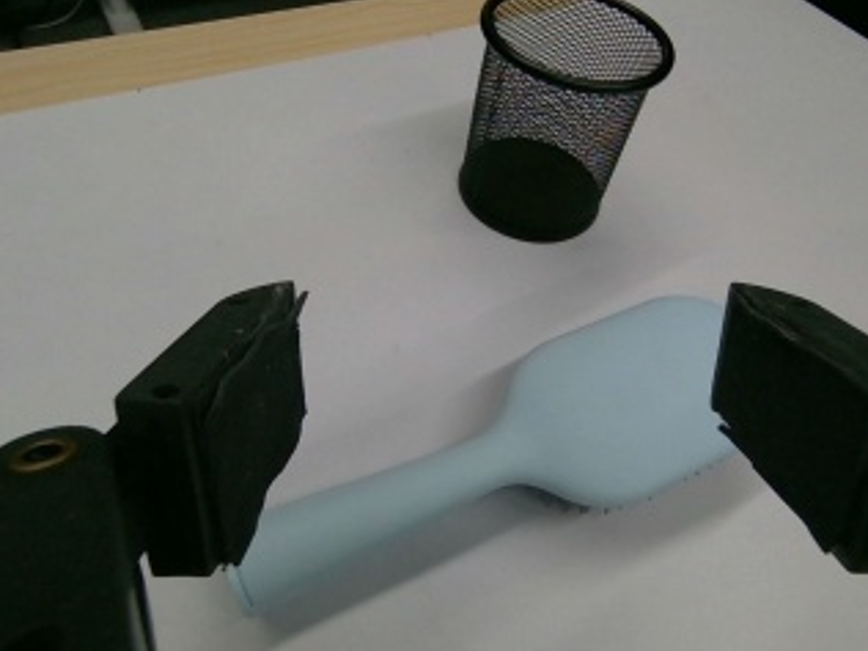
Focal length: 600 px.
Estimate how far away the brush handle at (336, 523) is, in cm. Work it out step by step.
Actual span ≈ 10.1 cm
Endpoints: (232, 578), (510, 434)
Span in the image = sqrt((510 - 232)^2 + (578 - 434)^2) = 313 px
Depth = focal length * actual span / span in the image = 600 * 10.1 / 313 = 19.4 cm
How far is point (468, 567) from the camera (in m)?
0.218
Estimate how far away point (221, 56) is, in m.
0.414
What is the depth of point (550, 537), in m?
0.230
